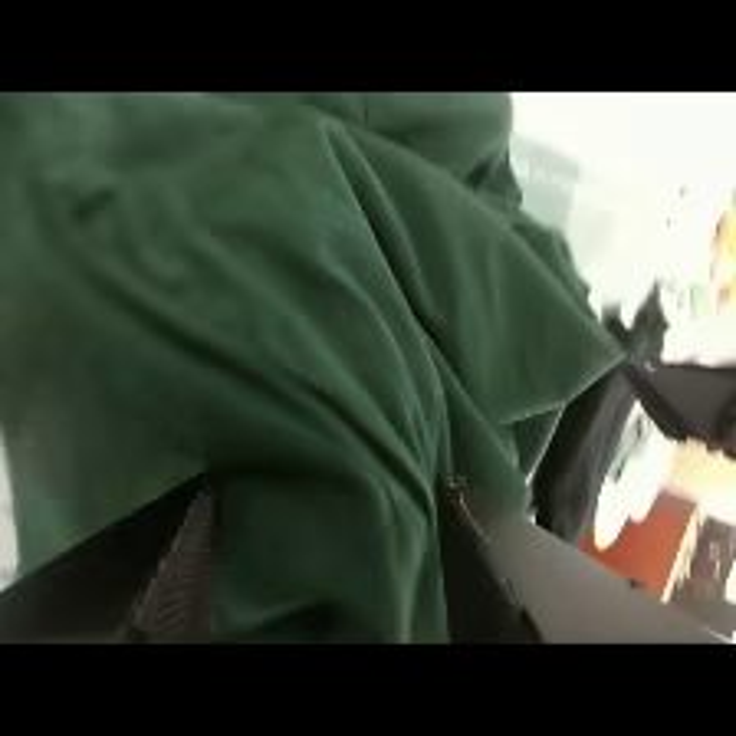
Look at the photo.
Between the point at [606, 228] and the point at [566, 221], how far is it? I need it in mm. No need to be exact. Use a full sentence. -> The distance of the point at [566, 221] from the point at [606, 228] is about 107 mm.
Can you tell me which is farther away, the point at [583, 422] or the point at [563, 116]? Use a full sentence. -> In this photo, of the point at [583, 422] and the point at [563, 116], the more distant one is the point at [583, 422].
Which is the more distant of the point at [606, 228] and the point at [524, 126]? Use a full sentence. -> From the camera's viewpoint, the farther of the point at [606, 228] and the point at [524, 126] is the point at [606, 228].
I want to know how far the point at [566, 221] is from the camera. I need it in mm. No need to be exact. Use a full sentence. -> The camera sees the point at [566, 221] at a depth of 558 mm.
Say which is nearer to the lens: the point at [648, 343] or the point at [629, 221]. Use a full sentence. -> Between the point at [648, 343] and the point at [629, 221], the lens is nearest to the point at [629, 221].
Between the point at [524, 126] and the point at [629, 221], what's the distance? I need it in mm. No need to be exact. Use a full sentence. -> In the real scene, the point at [524, 126] and the point at [629, 221] are separated by 305 mm, point to point.
